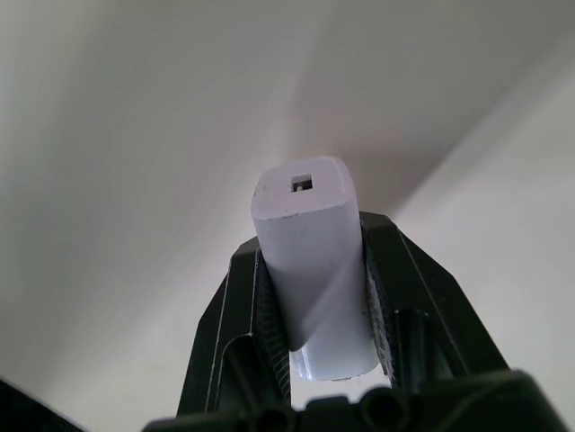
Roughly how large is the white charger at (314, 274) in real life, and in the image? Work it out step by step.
True size ≈ 5.3 cm
Edges: (298, 162), (329, 378)
Apparent size = sqrt((329 - 298)^2 + (378 - 162)^2) = 218 px
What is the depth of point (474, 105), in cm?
9.3
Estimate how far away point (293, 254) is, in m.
0.072
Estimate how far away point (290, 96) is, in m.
0.102
